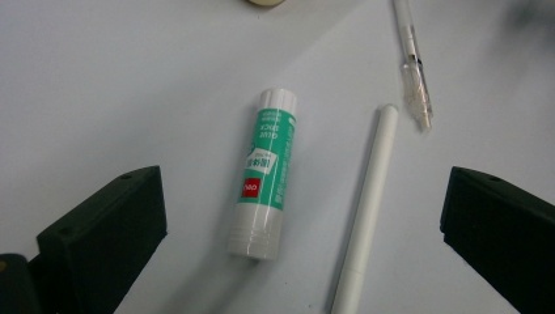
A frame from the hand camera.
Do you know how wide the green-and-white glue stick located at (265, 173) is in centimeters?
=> I'd estimate 2.3 cm.
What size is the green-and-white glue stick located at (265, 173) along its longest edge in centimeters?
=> It's 9.7 cm long.
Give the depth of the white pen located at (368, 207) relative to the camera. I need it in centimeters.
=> About 17.7 cm.
